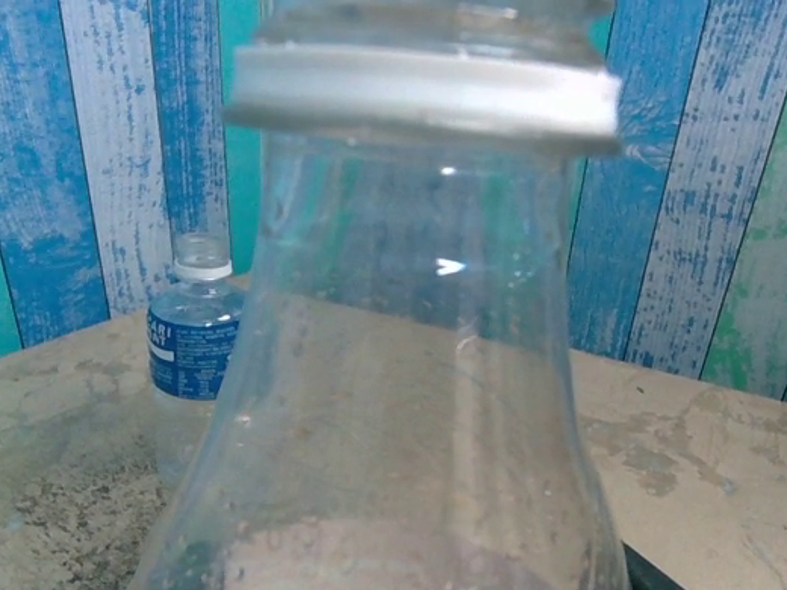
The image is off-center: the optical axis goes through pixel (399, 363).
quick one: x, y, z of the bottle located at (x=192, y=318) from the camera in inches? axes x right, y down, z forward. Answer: (-4.4, -1.0, 12.7)
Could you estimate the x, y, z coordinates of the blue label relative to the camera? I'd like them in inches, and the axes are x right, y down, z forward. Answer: (-4.5, -0.2, 12.7)
